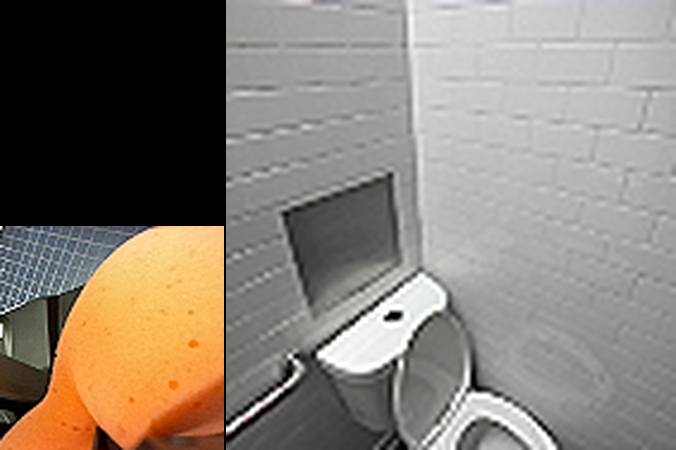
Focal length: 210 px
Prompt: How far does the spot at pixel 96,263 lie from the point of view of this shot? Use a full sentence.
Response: The spot at pixel 96,263 has a depth from the camera of 76.2 cm.

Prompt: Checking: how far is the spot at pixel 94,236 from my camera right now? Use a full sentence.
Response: Judging by eye, the spot at pixel 94,236 is 77.0 cm from the camera.

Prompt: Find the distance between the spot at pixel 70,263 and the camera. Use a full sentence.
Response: The z-distance from the camera to the spot at pixel 70,263 is 80.0 cm.

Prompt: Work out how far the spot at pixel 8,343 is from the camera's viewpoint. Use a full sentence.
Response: The camera is separated from the spot at pixel 8,343 by 53.0 cm.

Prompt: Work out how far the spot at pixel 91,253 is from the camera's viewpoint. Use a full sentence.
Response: Seen from the camera, the spot at pixel 91,253 lies at a depth of 77.0 cm.

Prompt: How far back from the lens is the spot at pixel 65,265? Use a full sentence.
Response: From where the picture was taken, the spot at pixel 65,265 is about 80.6 cm away.

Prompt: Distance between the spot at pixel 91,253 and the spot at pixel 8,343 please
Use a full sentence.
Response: The 3D distance between the spot at pixel 91,253 and the spot at pixel 8,343 comes to 45.6 cm.

